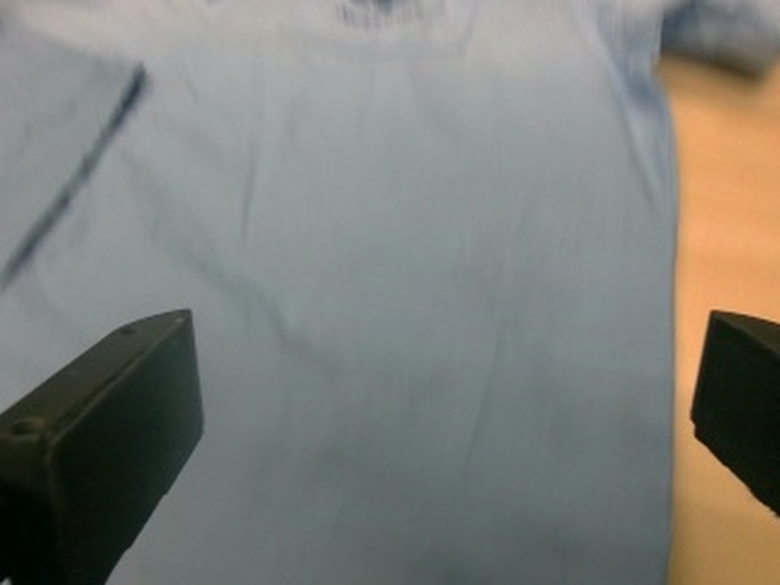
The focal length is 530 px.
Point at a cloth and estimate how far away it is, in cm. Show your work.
Location: (393, 208)
Opposite edges: (6, 292), (671, 292)
Size in the image = 671 − 6 = 665 px
Real size ≈ 20.8 cm
Distance = focal length × real size ÷ size in the image = 530 × 20.8 ÷ 665 = 16.6 cm
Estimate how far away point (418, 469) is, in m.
0.133
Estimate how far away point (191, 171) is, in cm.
19.5
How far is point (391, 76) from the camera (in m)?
0.221
